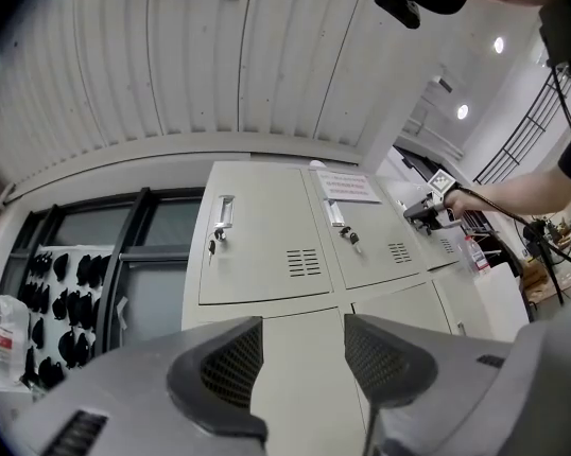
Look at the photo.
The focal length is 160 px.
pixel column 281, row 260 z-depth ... 331 mm
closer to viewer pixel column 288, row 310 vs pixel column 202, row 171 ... pixel column 288, row 310
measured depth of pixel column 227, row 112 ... 1213 mm
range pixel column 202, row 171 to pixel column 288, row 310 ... 1435 mm
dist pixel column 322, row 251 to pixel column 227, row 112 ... 1487 mm
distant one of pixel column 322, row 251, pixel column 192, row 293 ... pixel column 322, row 251
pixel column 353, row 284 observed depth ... 315 mm
